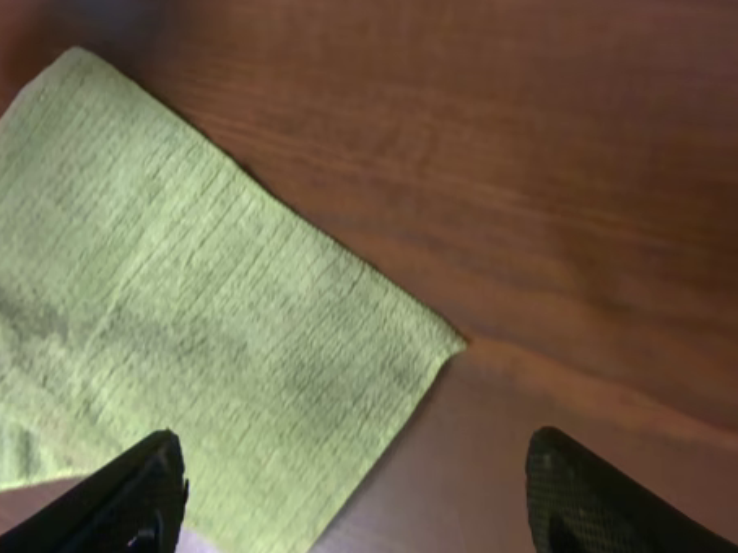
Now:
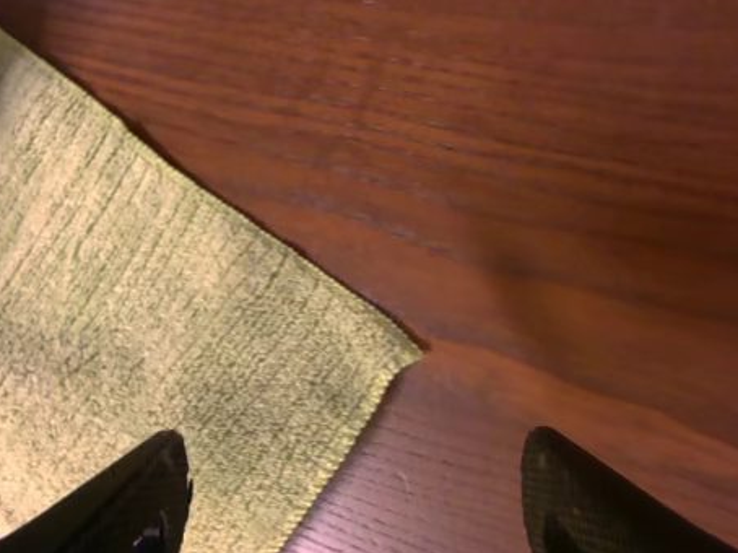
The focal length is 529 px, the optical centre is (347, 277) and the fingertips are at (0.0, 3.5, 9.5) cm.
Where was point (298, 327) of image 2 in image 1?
[371, 323]
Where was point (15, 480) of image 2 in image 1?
[137, 434]
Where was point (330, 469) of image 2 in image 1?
[397, 427]
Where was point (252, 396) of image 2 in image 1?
[337, 372]
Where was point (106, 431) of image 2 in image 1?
[219, 396]
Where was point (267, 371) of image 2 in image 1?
[348, 354]
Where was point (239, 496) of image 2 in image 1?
[328, 445]
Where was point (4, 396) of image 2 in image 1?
[129, 368]
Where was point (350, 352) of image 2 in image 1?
[411, 342]
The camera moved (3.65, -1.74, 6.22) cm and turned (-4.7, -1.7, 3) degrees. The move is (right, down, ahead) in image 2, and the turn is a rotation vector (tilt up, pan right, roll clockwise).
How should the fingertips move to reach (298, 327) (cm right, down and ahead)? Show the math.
Same point in image 1: (371, 323)
Lens distortion: small
With the camera's turn undone = (371, 323) rotated by (4.7, 1.7, -3) degrees = (388, 278)
Disparity in x = 388 - 298 = 90 px
Pixels from centre = 388 - 347 = 41 px
Depth = (focal length * move right - pixels from centre * move ahead) / disparity = (529 * 3.65 - 41 * 6.22) / 90 = (1930.85 - 255.02) / 90 = 1675.83 / 90 = 18.6 cm
Right of the camera = (x - centre x) * depth / focal length = (298 - 347) * 18.6 / 529 = -1.7 cm
Down from the camera = (y - centre y) * depth / focal length = (327 - 277) * 18.6 / 529 = 1.8 cm
Offset = (right, down, depth) - fingertips = (-1.7, 1.8, 18.6) - (0.0, 3.5, 9.5) = (-1.7, -1.7, 9.1) cm
Would closing now pinch that exact spot? no
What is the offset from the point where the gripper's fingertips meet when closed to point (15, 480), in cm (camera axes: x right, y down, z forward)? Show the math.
Same point in image 1: (137, 434)
Lens distortion: small
With the camera's turn undone = (137, 434) rotated by (4.7, 1.7, -3) degrees = (166, 396)
Disparity in x = 166 - 15 = 151 px
Pixels from centre = 166 - 347 = -181 px
Depth = (focal length * move right - pixels from centre * move ahead) / disparity = (529 * 3.65 - (-181) * 6.22) / 151 = (1930.85 - (-1125.82)) / 151 = 3056.67 / 151 = 20.2 cm
Right of the camera ≈ -12.8 cm
Down from the camera ≈ 7.9 cm
Offset = (right, down, depth) - fingertips = (-12.8, 7.9, 20.2) - (0.0, 3.5, 9.5) = (-12.8, 4.4, 10.7) cm
Would closing now pinch that exact spot? no
